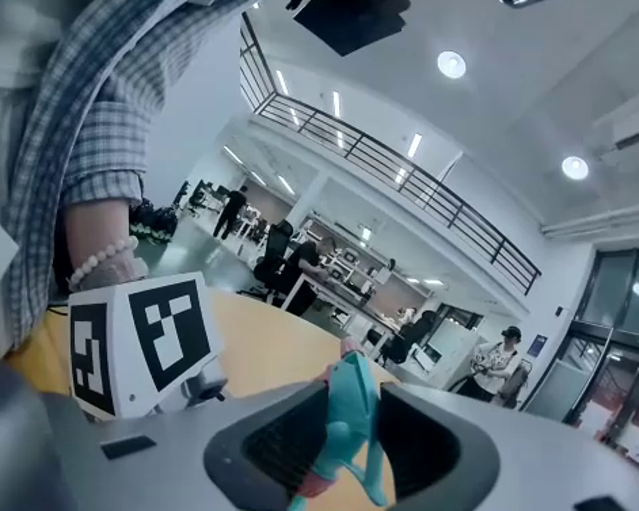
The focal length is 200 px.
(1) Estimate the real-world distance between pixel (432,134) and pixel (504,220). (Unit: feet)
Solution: ~7.8 feet
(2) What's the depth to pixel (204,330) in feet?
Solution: Close to 0.4 feet.
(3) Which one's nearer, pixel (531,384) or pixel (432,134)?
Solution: Pixel (531,384) is the nearer one.
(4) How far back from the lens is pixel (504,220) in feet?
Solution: I'd say 11.0 feet.
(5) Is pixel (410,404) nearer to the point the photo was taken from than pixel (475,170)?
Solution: Yes
